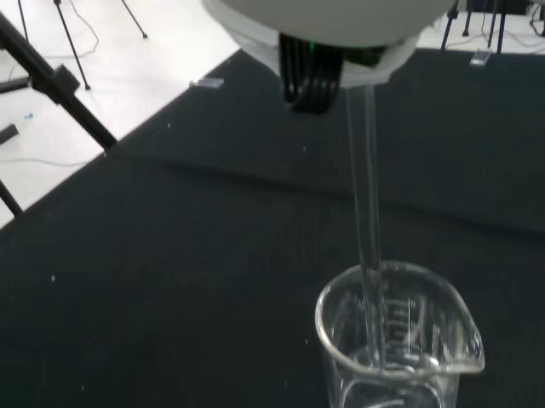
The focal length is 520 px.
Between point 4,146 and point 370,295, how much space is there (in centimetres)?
225.0

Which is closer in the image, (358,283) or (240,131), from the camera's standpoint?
(358,283)

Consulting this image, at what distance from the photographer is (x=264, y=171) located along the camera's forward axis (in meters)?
0.517

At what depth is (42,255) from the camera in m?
0.461

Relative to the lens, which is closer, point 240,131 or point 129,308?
point 129,308

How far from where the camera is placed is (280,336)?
355 millimetres

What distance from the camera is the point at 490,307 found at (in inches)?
13.76

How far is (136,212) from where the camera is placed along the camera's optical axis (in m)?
0.492

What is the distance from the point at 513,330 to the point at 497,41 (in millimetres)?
2268

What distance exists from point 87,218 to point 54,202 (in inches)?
2.10

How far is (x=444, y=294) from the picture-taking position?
0.245 metres

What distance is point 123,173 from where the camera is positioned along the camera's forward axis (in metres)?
0.552

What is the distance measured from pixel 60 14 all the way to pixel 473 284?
2953mm

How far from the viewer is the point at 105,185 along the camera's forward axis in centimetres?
53.7

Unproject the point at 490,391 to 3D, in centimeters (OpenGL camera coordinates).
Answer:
(12.4, -10.8, -30.3)

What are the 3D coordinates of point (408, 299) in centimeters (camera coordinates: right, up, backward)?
(6.8, -4.9, -26.7)

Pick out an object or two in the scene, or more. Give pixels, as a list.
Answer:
- beaker (395, 341)
- rod (364, 195)

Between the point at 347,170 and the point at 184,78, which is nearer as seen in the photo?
the point at 347,170
